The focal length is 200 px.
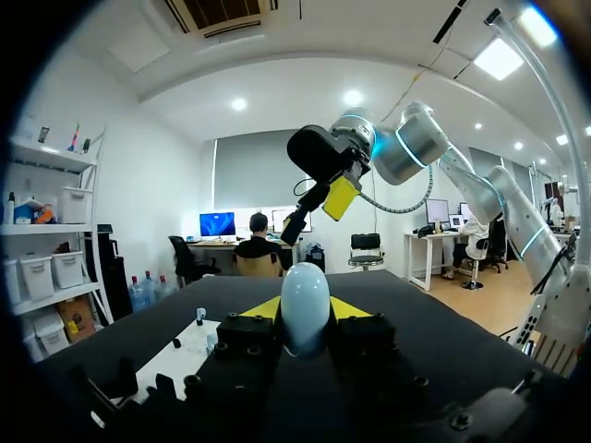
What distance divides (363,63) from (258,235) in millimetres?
1982

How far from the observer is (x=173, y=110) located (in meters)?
1.747

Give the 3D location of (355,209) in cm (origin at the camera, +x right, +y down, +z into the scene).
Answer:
(77.3, -23.4, 286.6)

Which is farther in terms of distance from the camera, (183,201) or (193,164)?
(193,164)

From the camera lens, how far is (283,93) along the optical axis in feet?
6.314

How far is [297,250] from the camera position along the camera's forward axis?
2.580 metres

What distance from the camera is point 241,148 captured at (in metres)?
2.955

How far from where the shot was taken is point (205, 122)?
89.45 inches

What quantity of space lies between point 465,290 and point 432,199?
131.6 cm

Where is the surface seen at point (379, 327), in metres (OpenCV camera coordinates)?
(0.034, 0.046, 0.075)

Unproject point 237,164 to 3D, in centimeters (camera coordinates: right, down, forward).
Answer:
(-109.7, -99.5, 295.1)

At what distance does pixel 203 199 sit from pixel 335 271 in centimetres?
244.6

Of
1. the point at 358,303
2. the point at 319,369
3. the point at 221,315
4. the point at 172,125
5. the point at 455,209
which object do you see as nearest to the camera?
the point at 319,369

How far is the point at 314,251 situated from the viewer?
259.5 centimetres

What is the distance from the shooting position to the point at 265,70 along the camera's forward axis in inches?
57.68

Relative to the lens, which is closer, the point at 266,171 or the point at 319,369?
the point at 319,369

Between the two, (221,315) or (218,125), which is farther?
(218,125)

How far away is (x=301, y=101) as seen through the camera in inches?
83.78

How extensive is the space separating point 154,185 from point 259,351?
2.677 m

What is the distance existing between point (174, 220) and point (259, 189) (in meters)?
1.370

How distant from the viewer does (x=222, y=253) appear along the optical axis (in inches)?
104.43

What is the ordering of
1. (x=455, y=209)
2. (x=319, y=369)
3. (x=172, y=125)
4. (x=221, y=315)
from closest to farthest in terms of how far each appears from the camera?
1. (x=319, y=369)
2. (x=221, y=315)
3. (x=172, y=125)
4. (x=455, y=209)

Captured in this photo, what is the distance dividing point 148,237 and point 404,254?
3.408 m
